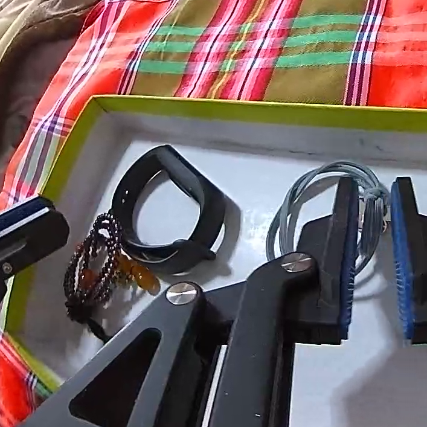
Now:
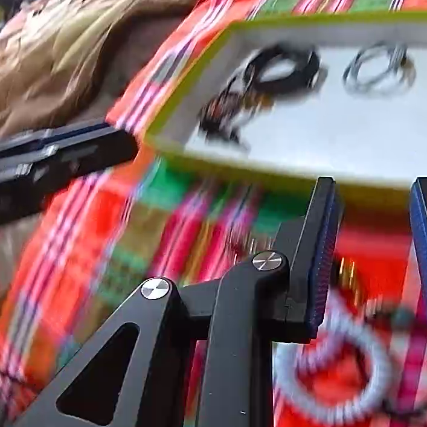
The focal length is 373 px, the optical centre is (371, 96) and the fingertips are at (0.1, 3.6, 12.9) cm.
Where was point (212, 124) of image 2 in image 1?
[81, 306]
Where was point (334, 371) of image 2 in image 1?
out of view
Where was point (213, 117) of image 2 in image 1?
[82, 290]
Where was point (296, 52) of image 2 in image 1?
[191, 169]
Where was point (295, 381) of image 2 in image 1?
out of view
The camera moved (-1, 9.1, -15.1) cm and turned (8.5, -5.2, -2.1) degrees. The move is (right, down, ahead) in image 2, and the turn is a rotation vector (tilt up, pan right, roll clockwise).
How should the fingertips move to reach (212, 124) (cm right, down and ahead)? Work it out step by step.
In image 1: (81, 306)
Lens distortion: too large to triangulate
Estimated depth ≈ 26.5 cm
Right of the camera ≈ -12.1 cm
Down from the camera ≈ 2.1 cm
From the fingertips = (right, down, depth) - fingertips = (-12.1, 2.1, 26.5) - (0.1, 3.6, 12.9) = (-12.2, -1.5, 13.6) cm
Would closing now pinch that exact spot? no
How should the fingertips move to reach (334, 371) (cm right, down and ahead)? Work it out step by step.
In image 1: out of view, so can't triangulate
Estimated depth ≈ 14.0 cm
Right of the camera ≈ -1.7 cm
Down from the camera ≈ 12.9 cm
From the fingertips = (right, down, depth) - fingertips = (-1.7, 12.9, 14.0) - (0.1, 3.6, 12.9) = (-1.8, 9.3, 1.1) cm
Would closing now pinch that exact spot? no
